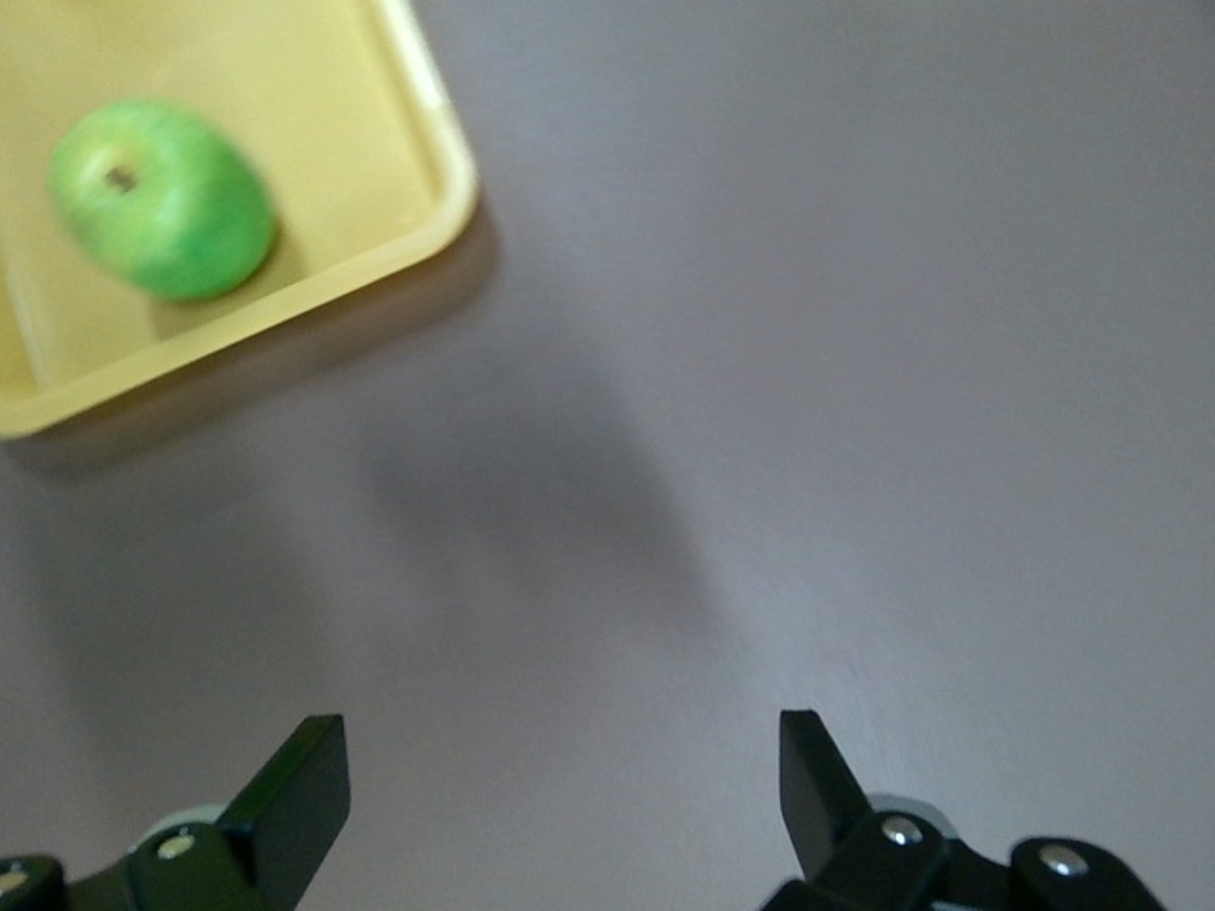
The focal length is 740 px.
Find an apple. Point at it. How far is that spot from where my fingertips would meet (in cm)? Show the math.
Where the fingertips would meet: at (563, 725), depth ≈ 16.4 cm
Apple: at (160, 200), depth ≈ 29.2 cm
Ahead = object depth - fingertip depth = 29.2 - 16.4 = 12.8 cm
Right of the fingertips ≈ -17.1 cm
Down from the fingertips ≈ -16.4 cm
Distance = √(ahead² + right² + down²) = √(12.8² + (-17.1)² + (-16.4)²) = 26.9 cm
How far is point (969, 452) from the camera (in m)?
0.318
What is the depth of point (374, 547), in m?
0.334
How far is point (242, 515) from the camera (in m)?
0.342
